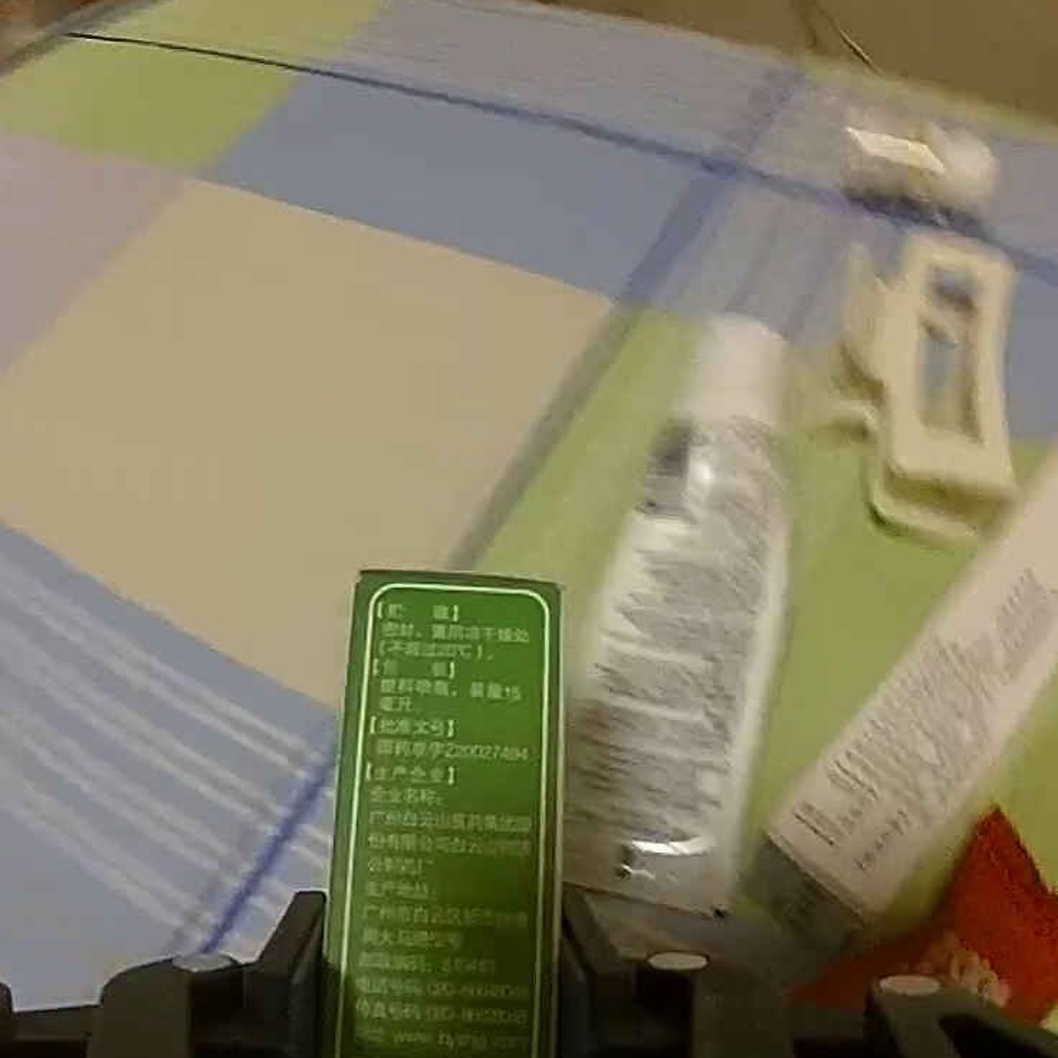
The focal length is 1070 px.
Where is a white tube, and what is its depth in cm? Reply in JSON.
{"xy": [693, 620], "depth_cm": 21.9}
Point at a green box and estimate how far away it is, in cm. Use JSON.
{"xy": [452, 877], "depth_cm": 13.0}
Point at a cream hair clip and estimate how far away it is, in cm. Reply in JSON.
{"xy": [930, 390], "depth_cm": 22.7}
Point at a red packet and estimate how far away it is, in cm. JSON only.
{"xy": [1019, 920], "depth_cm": 16.4}
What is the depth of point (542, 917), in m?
0.127
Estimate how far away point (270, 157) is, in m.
0.340
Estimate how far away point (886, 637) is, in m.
0.220
